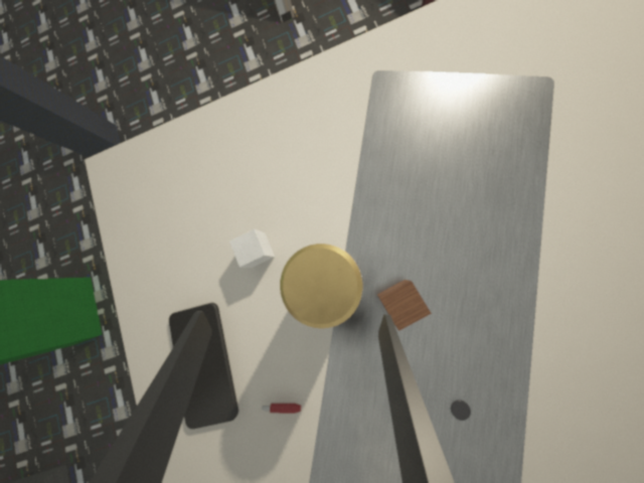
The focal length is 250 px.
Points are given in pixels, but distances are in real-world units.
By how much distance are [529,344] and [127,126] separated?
6.825 feet

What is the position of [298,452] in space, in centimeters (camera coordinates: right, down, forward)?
(-2.8, 25.0, 29.3)

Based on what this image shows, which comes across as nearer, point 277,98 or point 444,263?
point 444,263

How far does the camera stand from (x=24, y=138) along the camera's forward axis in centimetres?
163.6

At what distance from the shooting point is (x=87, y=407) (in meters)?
1.356

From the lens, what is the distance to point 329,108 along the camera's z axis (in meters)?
0.338

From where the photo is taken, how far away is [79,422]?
1.352 metres

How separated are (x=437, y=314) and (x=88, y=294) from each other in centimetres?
183.9

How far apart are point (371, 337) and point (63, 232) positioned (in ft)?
6.694

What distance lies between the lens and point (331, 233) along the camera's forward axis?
31.8 cm

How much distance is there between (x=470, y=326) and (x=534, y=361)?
0.073 m

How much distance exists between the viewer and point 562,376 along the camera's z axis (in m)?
0.265

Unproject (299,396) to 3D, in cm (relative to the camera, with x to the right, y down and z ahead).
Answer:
(-2.8, 18.9, 30.0)

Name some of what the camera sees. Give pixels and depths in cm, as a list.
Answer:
- cube [404,304]: 25.9 cm
- block [252,249]: 29.4 cm
- phone [213,372]: 31.0 cm
- coin [460,410]: 27.3 cm
- plug [283,408]: 29.2 cm
- can [321,286]: 19.0 cm

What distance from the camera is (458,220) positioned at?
29.8 cm

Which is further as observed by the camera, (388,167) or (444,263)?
(388,167)

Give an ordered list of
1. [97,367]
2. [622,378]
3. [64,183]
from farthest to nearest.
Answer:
[64,183]
[97,367]
[622,378]

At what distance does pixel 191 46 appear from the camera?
5.022ft
